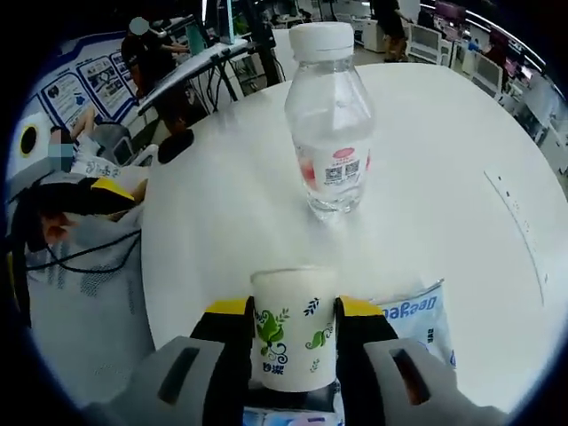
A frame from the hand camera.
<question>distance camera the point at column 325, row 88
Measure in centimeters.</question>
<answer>7.9</answer>
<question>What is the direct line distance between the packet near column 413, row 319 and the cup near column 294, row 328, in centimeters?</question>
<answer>11.8</answer>
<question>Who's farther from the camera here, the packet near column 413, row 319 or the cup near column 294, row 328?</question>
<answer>packet</answer>
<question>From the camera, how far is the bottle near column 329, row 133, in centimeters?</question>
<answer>9.5</answer>
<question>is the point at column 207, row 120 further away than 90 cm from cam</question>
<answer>no</answer>
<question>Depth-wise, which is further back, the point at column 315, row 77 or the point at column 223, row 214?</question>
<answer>point at column 223, row 214</answer>
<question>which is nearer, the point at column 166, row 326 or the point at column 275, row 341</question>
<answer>point at column 275, row 341</answer>
